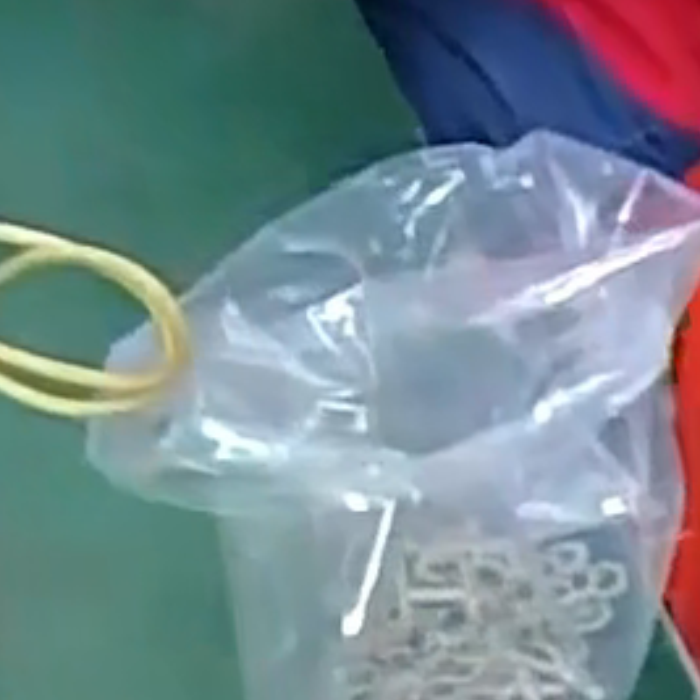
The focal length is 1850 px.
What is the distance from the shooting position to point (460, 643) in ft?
1.636

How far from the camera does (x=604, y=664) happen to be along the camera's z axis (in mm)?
506

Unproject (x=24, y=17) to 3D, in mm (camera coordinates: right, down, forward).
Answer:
(-139, -142, 786)

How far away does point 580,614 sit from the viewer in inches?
20.39

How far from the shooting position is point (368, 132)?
746 mm

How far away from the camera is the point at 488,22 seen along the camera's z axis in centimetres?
109.6

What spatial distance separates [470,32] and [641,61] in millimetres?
123

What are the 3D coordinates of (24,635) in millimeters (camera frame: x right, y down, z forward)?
(-91, 80, 507)

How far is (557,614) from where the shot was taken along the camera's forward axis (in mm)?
516

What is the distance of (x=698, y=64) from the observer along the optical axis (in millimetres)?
1159

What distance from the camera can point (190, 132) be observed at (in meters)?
0.735

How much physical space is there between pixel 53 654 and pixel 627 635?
0.518 ft

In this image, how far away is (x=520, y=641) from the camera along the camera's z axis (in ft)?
1.665

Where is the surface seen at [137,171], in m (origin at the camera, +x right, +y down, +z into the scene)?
(-0.086, -0.072, 0.744)
